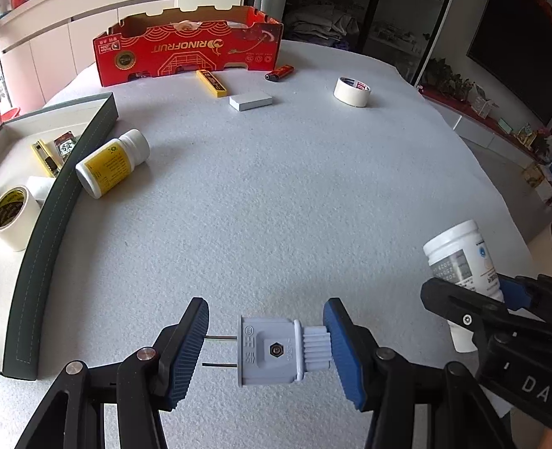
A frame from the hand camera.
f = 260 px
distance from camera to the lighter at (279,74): 35 centimetres
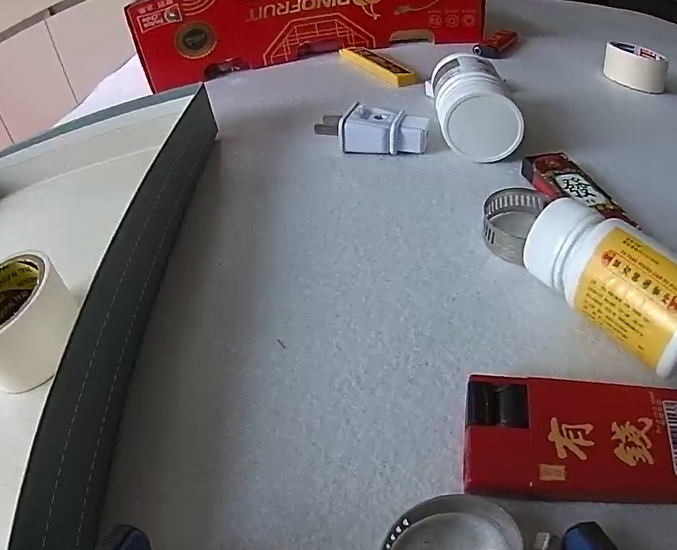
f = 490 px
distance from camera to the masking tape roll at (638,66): 30 centimetres
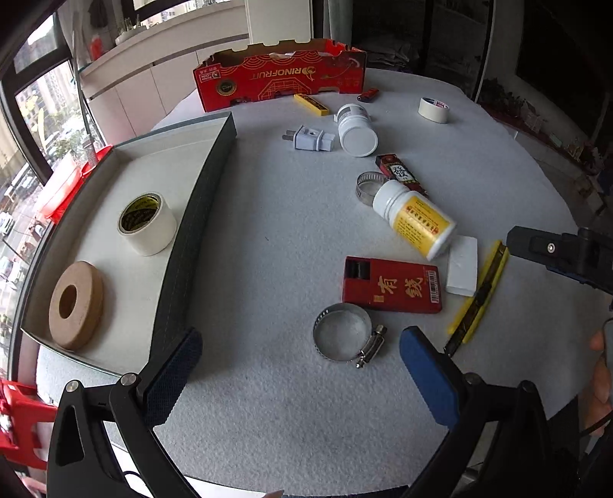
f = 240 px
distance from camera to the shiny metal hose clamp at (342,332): 14 centimetres
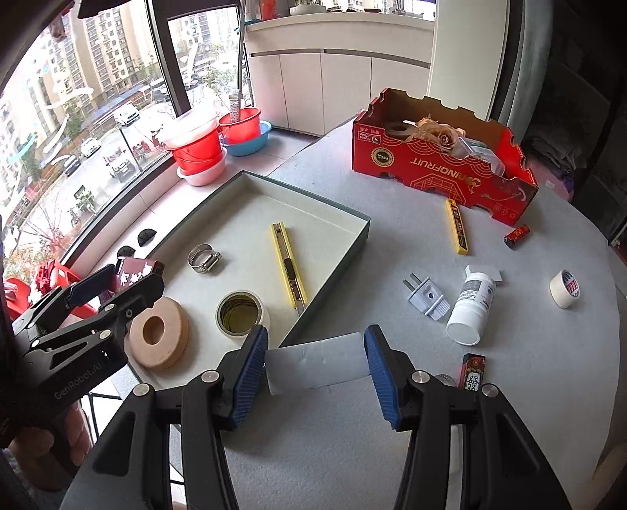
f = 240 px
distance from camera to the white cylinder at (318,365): 11 centimetres
